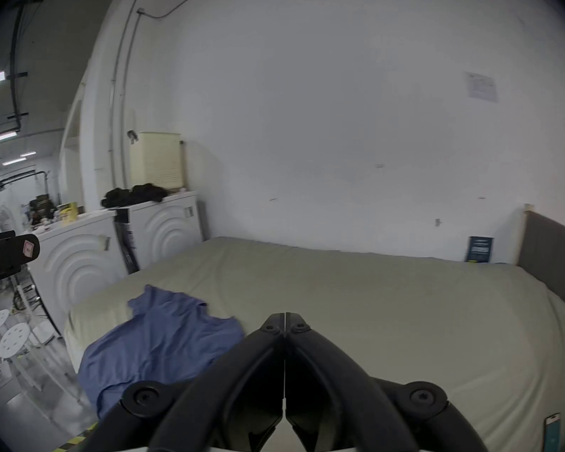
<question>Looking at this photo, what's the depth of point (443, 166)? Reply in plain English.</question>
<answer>Point (443, 166) sits about 79 cm away.</answer>
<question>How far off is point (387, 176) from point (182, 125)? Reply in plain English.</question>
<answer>165 cm or so.</answer>
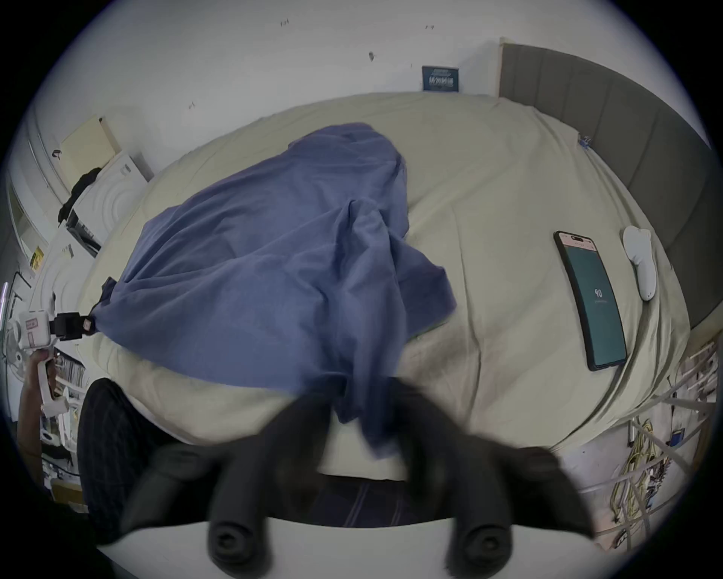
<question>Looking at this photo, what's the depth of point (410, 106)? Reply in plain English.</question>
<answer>Point (410, 106) sits about 43 cm away.</answer>
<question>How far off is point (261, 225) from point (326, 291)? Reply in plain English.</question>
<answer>14 cm or so.</answer>
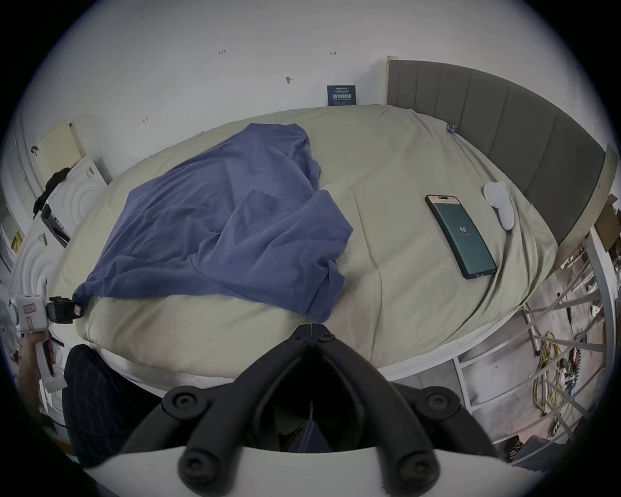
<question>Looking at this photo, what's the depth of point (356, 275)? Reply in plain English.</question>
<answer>Point (356, 275) sits about 21 cm away.</answer>
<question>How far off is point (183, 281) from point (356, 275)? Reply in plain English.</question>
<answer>23 cm or so.</answer>
